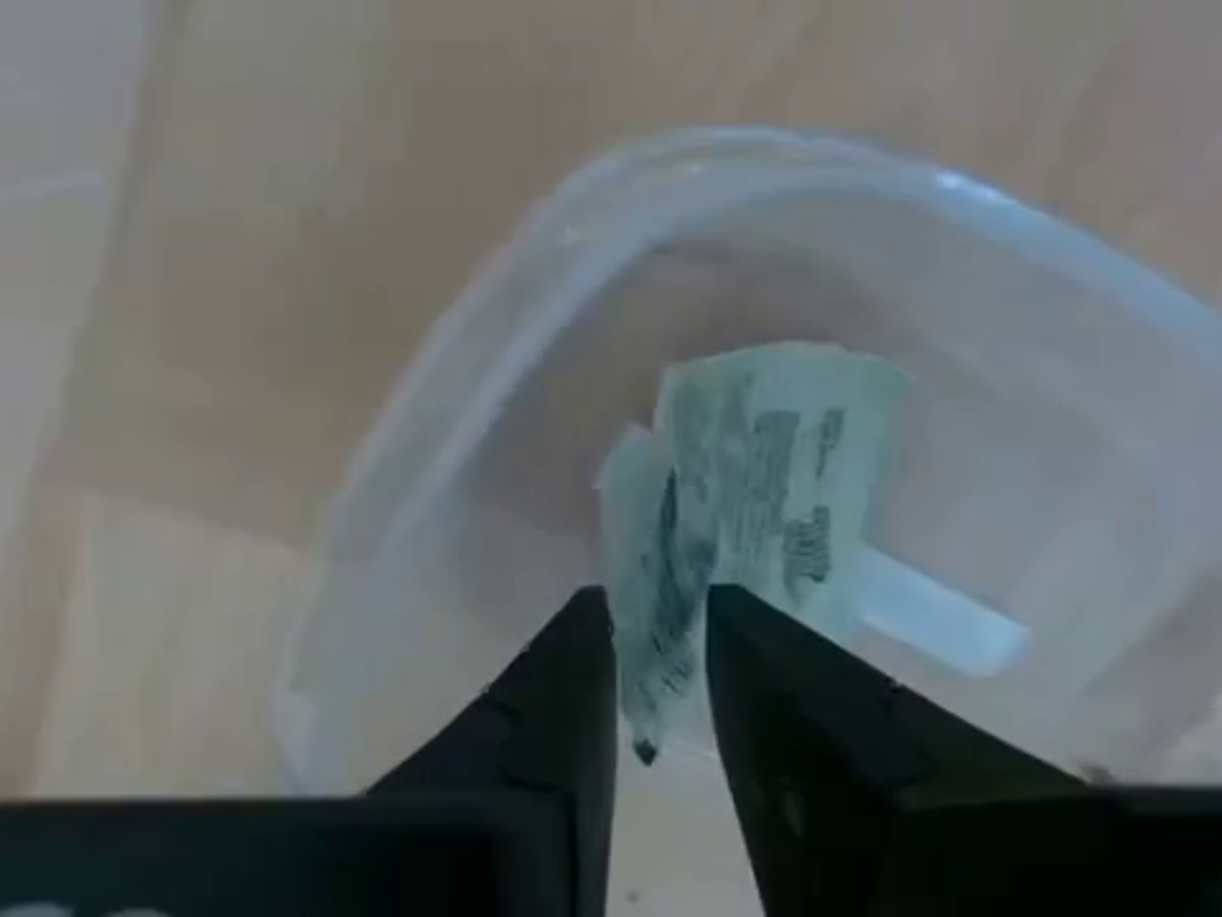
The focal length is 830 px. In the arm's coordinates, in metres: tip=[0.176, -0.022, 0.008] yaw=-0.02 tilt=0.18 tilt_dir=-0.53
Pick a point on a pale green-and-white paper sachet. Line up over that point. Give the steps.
Pale green-and-white paper sachet: at (759, 485)
Going straight down, the gripper lands at: (652, 610)
Error right in the image: about 0.015 m
Error up in the image: about 0.015 m
Image right, in the arm's axes = (cos(yaw), sin(yaw)) = (cos(-0.02), sin(-0.02)) = (1.000, -0.020)
Image up, in the arm's axes = (-sin(yaw), cos(yaw)) = (0.020, 1.000)
Move = error right * image right + error up * image up = 0.015 * (1.000, -0.020) + 0.015 * (0.020, 1.000) = (0.015, 0.015) m
Goal = tip + move = (0.176, -0.022) + (0.015, 0.015) = (0.191, -0.007) m
Distance to move = sqrt(0.015^2 + 0.015^2) = 0.021 m
Lined up already (within 0.02 m)? 0.021 >= 0.02, so no
